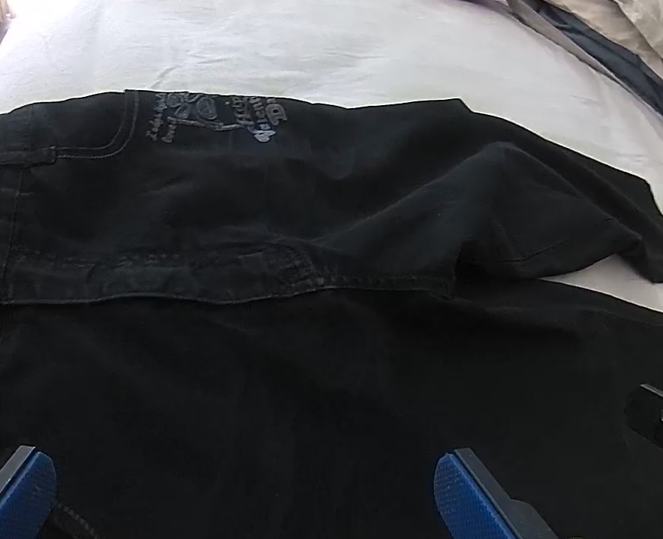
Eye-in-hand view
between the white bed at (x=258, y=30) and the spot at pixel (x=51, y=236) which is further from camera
the white bed at (x=258, y=30)
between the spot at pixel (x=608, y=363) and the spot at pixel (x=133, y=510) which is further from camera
the spot at pixel (x=608, y=363)
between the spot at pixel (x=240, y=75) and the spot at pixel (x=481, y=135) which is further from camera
the spot at pixel (x=240, y=75)
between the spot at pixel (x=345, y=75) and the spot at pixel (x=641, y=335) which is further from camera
the spot at pixel (x=345, y=75)
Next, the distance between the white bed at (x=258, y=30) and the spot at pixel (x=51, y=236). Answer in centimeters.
57.0 cm
